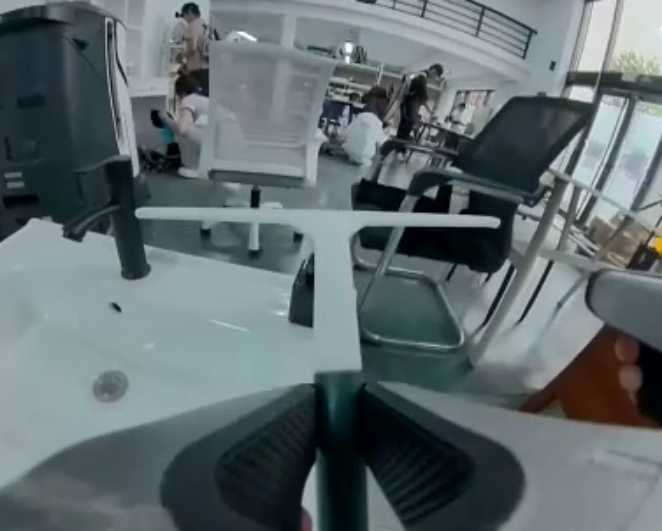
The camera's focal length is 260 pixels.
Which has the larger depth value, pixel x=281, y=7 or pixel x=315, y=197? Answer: pixel x=281, y=7
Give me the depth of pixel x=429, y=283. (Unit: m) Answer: about 1.29 meters
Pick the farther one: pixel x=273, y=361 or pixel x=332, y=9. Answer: pixel x=332, y=9
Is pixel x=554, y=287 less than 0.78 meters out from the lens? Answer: no
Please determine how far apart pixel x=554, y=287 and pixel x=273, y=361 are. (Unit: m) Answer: about 2.12 meters
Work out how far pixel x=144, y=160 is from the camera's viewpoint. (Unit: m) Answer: about 1.89 meters
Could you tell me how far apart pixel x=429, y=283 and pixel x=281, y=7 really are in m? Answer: about 5.50 meters
